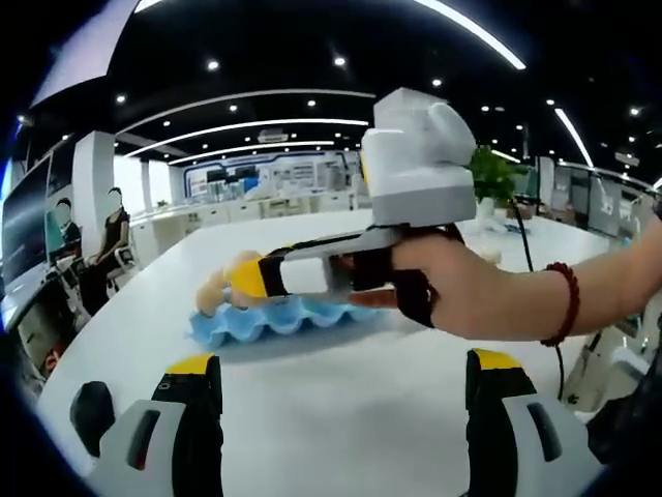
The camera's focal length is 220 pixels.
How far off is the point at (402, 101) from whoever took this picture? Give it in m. 2.92 m
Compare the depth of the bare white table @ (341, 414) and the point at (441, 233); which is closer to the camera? the point at (441, 233)
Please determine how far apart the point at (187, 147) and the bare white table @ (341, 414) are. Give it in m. 7.20 m
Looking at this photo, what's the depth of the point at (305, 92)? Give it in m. 3.28 m
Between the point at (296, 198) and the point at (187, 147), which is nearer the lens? the point at (296, 198)
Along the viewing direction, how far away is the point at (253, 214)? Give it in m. 2.61 m
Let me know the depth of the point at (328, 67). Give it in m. 2.56 m
